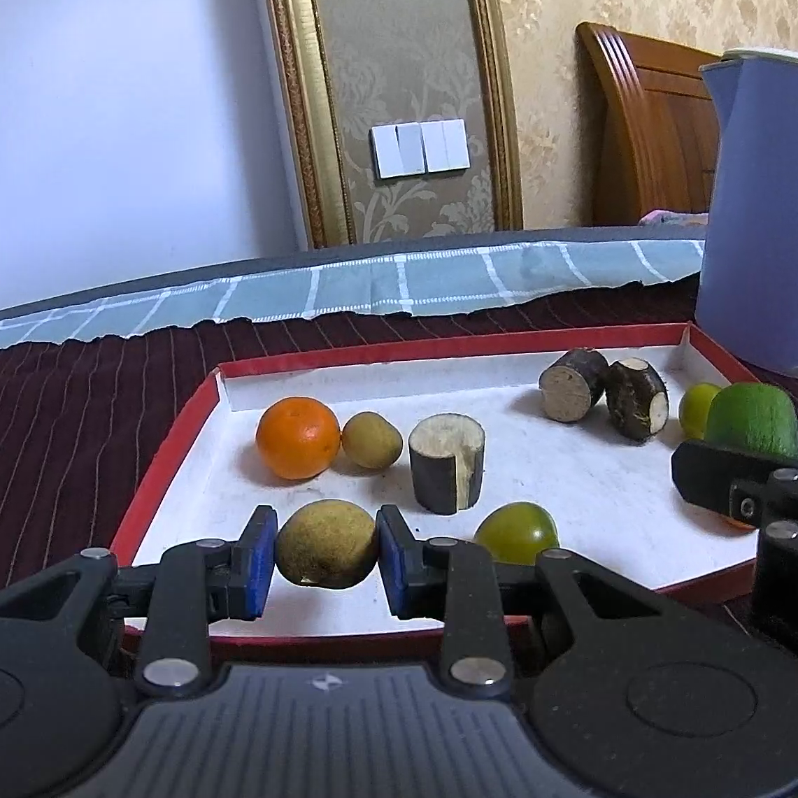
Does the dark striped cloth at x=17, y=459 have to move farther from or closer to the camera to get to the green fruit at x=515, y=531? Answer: Closer.
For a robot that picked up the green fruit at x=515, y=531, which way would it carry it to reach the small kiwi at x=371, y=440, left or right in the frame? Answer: Left.
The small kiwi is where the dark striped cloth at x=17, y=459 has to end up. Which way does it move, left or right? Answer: Right.
